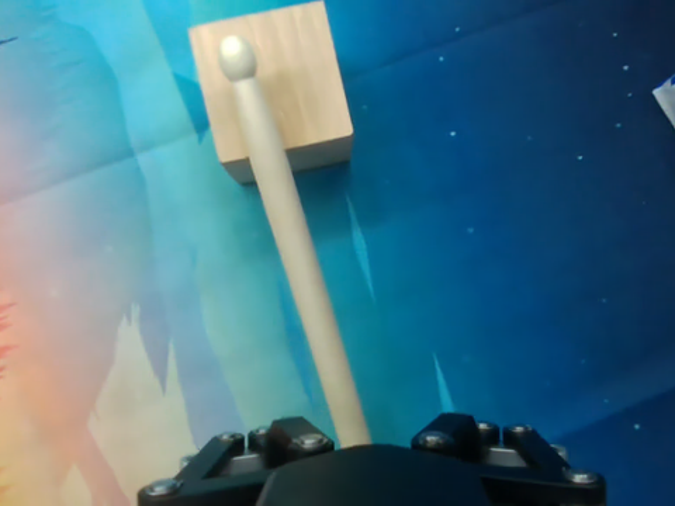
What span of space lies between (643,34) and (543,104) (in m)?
0.067

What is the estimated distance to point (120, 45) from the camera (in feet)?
1.091

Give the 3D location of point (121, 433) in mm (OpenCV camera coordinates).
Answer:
(-105, 88, 321)

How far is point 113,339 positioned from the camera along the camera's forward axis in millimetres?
324

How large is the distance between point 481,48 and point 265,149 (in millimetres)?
142

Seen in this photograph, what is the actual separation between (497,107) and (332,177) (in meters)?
0.094

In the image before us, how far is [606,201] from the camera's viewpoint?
0.323 meters

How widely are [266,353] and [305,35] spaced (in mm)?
153

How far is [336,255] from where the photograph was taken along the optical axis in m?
0.324

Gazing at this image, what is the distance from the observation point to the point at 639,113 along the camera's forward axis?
1.068 ft

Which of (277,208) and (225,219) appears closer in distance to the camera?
(277,208)

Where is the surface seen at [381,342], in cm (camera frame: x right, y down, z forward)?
(2.2, 4.5, 32.1)

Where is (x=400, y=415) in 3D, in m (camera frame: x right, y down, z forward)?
(0.032, 0.082, 0.319)

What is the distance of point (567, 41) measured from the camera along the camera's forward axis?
1.077ft

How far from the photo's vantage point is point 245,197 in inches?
12.86

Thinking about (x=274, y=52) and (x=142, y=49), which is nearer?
(x=274, y=52)

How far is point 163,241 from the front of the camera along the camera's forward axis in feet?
1.070

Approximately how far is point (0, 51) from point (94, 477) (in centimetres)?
21.7

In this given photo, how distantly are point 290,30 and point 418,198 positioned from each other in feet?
0.345

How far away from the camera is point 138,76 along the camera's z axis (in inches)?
13.04

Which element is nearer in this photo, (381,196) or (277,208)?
(277,208)
